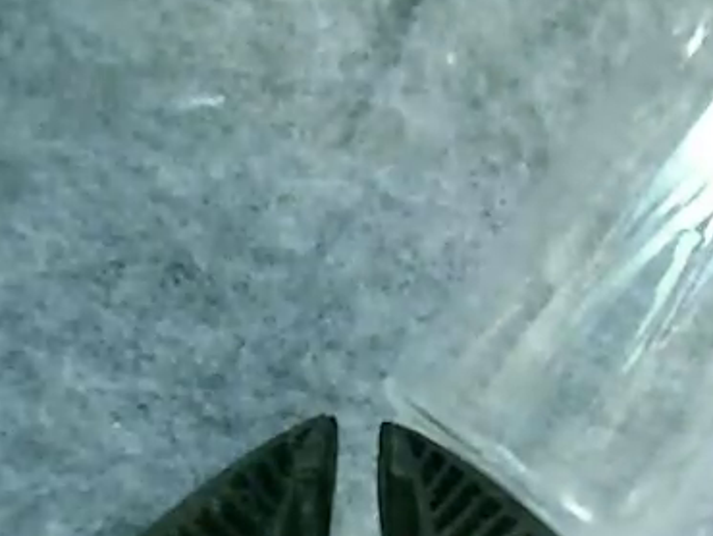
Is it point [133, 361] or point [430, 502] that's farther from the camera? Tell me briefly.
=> Measured from the camera, the farther of point [133, 361] and point [430, 502] is point [133, 361].
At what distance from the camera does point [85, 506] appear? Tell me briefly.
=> The camera is separated from point [85, 506] by 12.5 cm.
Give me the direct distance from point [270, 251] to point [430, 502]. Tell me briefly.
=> The estimated distance from point [430, 502] to point [270, 251] is 4.7 cm.
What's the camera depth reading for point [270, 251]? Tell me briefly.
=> Measured from the camera, point [270, 251] is 13.2 cm away.
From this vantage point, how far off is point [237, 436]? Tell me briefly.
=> In camera coordinates, point [237, 436] has a depth of 12.9 cm.
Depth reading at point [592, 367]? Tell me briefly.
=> Point [592, 367] is at a depth of 13.5 cm.
